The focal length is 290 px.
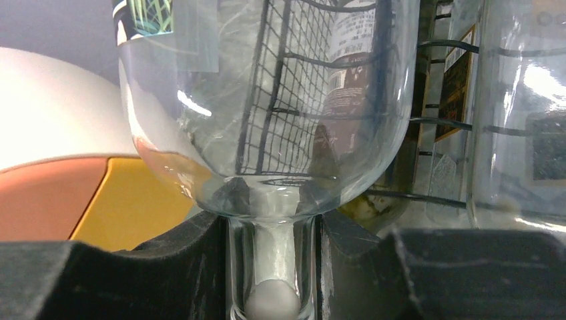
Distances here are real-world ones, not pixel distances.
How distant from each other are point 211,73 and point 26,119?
6.30 inches

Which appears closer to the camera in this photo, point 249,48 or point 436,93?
point 249,48

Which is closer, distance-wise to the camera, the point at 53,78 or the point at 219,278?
the point at 219,278

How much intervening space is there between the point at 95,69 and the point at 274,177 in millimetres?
366

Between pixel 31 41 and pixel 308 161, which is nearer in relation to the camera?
pixel 308 161

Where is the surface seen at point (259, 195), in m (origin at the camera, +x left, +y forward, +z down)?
(0.009, 0.093, 0.012)

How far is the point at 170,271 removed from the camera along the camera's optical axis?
0.056 m

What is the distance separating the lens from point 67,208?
0.538 feet

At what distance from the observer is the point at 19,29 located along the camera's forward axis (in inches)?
11.26

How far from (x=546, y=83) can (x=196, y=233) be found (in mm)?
205

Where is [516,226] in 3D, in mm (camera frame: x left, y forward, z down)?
(-126, 158, 37)

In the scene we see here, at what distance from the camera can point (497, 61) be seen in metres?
0.176

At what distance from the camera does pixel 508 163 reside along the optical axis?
0.164 meters

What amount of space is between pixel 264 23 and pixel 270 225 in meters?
0.064

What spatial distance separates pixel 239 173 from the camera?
0.090 metres

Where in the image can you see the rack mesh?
[303, 100]

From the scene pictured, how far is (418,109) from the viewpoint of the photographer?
0.215m

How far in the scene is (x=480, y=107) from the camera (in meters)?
0.176
